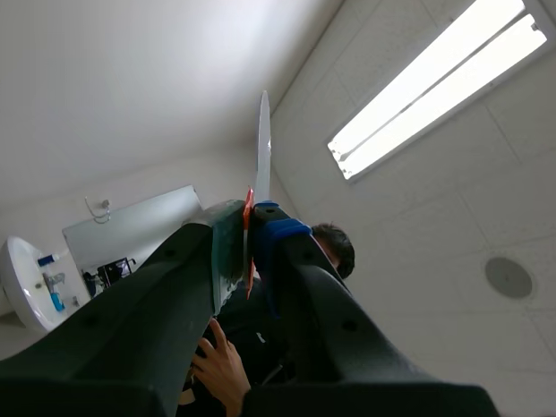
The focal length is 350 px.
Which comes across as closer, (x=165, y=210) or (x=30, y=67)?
(x=30, y=67)

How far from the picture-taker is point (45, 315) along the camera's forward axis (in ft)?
6.173

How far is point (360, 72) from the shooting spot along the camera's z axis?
1688 millimetres

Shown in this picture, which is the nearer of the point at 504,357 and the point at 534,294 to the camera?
the point at 534,294

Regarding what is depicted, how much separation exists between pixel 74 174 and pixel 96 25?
113.9 cm

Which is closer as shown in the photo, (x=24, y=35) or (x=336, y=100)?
(x=24, y=35)

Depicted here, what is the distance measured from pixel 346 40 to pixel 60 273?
2137 mm

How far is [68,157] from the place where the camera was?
191.3cm

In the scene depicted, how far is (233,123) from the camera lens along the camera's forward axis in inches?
94.02

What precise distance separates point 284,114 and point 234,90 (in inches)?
20.06

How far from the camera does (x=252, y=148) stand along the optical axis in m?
2.827

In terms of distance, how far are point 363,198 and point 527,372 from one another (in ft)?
3.664

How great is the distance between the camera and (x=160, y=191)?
252.0cm

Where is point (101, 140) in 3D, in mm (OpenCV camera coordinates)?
(-961, -369, 1904)

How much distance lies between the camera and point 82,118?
165.8 cm

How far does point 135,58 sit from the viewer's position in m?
1.447

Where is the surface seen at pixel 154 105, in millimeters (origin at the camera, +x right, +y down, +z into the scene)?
(-640, -536, 1810)
